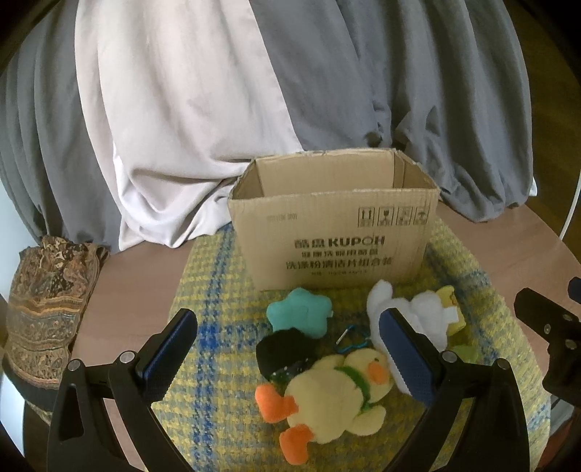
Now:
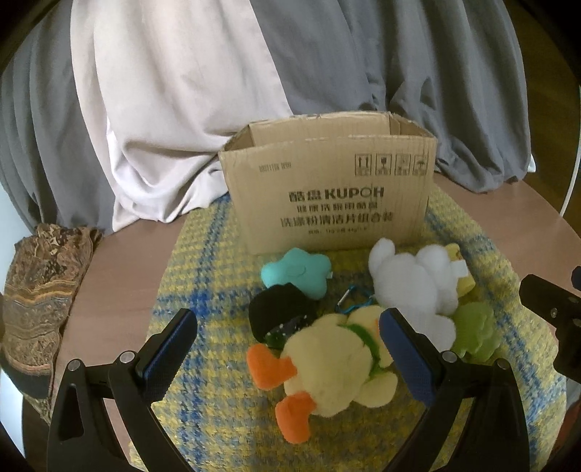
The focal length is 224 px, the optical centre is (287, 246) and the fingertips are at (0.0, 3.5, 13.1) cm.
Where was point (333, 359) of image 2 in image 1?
[329, 400]
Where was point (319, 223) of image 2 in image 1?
[322, 266]
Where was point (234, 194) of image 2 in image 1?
[242, 240]
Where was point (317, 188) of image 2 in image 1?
[321, 237]
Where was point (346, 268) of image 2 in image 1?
[346, 308]
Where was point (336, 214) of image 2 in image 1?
[338, 259]
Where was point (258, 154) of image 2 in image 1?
[266, 205]
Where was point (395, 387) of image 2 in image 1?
[383, 418]
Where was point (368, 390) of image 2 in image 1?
[358, 422]
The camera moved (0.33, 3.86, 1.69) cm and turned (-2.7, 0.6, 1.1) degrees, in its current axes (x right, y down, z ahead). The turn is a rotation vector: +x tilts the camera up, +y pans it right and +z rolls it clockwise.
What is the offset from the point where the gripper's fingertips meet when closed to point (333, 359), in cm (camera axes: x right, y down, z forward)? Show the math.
Match in image 1: (329, 400)
Lens distortion: too large to triangulate
Estimated depth ≈ 13.2 cm
Right of the camera ≈ 3.0 cm
Down from the camera ≈ 7.5 cm
From the fingertips = (right, down, depth) − fingertips = (3.0, 7.5, 13.2) − (0.0, 3.5, 13.1) = (3.0, 4.0, 0.1) cm
Between the fingers? no
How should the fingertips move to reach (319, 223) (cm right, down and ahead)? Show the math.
Match in image 1: (322, 266)
Lens distortion: small
Without the rotation = (322, 266) rotated by (2.7, -0.6, -1.1) degrees = (320, 255)
Parallax in y = 255 − 223 = 32 px
Pixels from centre = 255 − 246 = 9 px
Depth = (focal length × move down − pixels from centre × move ahead) ÷ parallax = (224 × 3.86 − 9 × 1.69) ÷ 32 = (864.64 − 15.21) ÷ 32 = 849.43 ÷ 32 = 26.5 cm
Right of the camera = (x − centre x) × depth ÷ focal length = (319 − 287) × 26.5 ÷ 224 = 3.8 cm
Down from the camera = (y − centre y) × depth ÷ focal length = (223 − 246) × 26.5 ÷ 224 = -2.7 cm
From the fingertips = (right, down, depth) − fingertips = (3.8, -2.7, 26.5) − (0.0, 3.5, 13.1) = (3.8, -6.2, 13.4) cm
Between the fingers? no
